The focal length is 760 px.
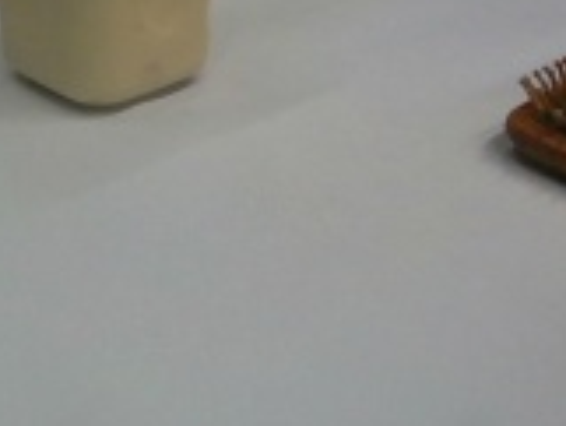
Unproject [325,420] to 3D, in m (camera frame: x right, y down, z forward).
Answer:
(0.010, 0.053, 0.202)

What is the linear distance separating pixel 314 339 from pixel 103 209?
94mm

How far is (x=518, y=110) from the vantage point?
0.339 meters

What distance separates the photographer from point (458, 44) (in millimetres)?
452

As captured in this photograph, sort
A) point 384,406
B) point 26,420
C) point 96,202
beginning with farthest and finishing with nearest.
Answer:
point 96,202
point 384,406
point 26,420

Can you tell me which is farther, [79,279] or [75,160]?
[75,160]

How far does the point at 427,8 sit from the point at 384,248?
0.279m

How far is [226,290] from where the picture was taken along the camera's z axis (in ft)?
0.792

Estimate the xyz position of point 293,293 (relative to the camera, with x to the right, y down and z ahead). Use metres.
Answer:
(0.002, 0.025, 0.243)

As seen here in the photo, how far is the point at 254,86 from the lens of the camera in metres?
0.376

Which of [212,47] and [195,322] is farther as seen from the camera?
[212,47]

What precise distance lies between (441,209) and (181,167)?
0.100 meters

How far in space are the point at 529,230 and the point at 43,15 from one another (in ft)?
0.700

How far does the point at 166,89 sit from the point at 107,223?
4.67 inches

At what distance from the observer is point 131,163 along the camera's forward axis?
0.302 metres

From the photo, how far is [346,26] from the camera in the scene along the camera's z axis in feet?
1.526

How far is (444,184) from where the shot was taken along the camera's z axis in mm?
313

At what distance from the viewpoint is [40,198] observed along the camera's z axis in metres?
0.273

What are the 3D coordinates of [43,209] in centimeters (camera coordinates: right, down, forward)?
(-8.7, -0.1, 26.7)

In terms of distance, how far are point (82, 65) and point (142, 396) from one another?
0.568ft

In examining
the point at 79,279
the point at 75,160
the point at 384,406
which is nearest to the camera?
the point at 384,406

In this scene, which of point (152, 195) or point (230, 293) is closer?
point (230, 293)

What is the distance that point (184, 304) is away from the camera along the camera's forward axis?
232 millimetres
